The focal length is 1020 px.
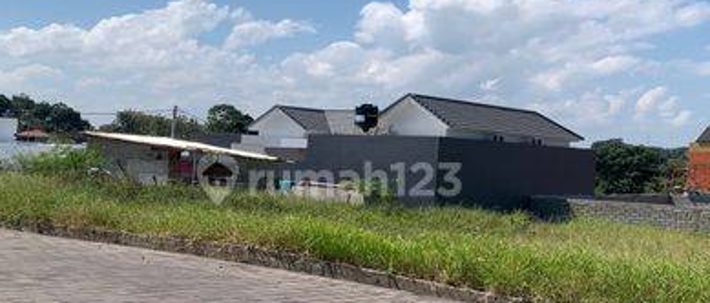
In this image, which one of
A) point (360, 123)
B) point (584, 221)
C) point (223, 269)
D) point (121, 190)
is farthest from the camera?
point (360, 123)

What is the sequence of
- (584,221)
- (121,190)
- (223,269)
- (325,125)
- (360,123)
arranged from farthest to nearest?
(325,125), (360,123), (584,221), (121,190), (223,269)

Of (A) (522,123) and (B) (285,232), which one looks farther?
(A) (522,123)

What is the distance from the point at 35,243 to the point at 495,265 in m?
6.18

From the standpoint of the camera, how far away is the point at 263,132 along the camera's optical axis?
53.3 m

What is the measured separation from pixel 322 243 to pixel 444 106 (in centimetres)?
3101

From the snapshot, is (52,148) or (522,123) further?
(522,123)

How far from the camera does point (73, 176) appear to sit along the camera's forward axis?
2045 centimetres

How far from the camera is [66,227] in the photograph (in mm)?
14009

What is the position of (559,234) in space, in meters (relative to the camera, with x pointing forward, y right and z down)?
(20.17, 4.04, 1.65)

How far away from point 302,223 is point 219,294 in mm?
3196

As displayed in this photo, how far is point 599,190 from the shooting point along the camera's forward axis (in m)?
61.0

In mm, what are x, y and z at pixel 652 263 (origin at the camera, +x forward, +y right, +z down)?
(10863, 3162, 1196)

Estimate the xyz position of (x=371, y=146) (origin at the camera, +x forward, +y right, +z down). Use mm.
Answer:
(28051, 449, -123)

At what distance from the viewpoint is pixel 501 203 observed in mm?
29277

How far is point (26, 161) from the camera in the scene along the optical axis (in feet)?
79.5

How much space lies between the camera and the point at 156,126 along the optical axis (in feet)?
204

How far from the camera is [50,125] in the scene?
63.4 m

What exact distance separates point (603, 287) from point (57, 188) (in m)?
10.9

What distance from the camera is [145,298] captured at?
858 cm

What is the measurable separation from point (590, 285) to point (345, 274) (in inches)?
106

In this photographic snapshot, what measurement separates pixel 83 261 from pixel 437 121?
30.2 meters

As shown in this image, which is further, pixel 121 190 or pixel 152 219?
pixel 121 190
